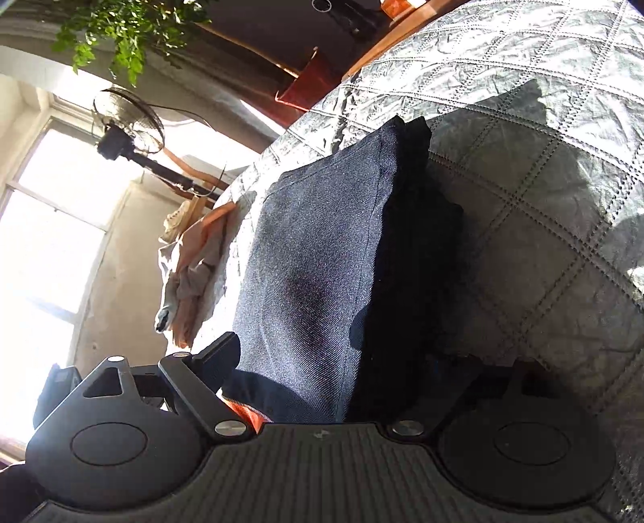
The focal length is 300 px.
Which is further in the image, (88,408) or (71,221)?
(71,221)

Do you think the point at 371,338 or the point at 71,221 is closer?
the point at 371,338

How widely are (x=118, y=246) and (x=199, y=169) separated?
1327mm

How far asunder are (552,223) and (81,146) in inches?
124.74

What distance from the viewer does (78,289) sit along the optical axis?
1917 mm

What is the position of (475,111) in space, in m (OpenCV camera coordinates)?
(0.105, -0.108, 0.165)

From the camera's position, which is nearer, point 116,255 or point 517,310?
point 517,310

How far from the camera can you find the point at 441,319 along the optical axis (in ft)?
0.463

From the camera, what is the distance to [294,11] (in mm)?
869

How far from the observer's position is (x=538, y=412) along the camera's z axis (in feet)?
0.169

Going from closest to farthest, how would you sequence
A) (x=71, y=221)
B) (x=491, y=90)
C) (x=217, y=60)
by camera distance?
(x=491, y=90) < (x=217, y=60) < (x=71, y=221)

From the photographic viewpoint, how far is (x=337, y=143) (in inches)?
12.33

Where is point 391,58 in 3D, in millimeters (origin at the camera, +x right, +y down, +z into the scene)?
(83, -252, 286)

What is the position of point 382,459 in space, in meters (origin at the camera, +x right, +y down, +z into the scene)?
(0.012, 0.036, 0.048)

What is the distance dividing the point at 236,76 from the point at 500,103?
115.5 centimetres

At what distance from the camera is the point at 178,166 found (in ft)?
4.338

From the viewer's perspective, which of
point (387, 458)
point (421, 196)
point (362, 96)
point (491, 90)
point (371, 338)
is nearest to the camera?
point (387, 458)

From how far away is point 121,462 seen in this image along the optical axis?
39mm

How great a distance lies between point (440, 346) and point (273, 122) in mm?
1173

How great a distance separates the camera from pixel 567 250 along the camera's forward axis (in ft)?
0.318

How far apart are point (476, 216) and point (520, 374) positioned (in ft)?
0.316

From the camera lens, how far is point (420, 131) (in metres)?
0.140

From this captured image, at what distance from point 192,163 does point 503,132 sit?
1492 mm
